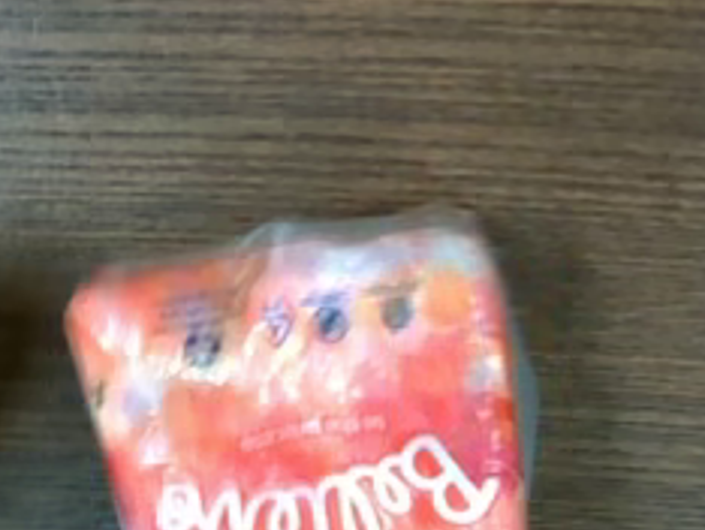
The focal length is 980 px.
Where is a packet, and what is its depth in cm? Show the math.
Position in the image: (302, 368)
Opposite edges: (122, 515), (524, 481)
Apparent size = √((524 − 122)² + (515 − 481)²) = 403 px
Actual size ≈ 4.4 cm
Distance = focal length × actual size ÷ apparent size = 980 × 4.4 ÷ 403 = 10.7 cm
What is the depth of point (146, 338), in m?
0.10
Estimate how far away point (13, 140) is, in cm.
14.0
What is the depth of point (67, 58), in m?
0.14
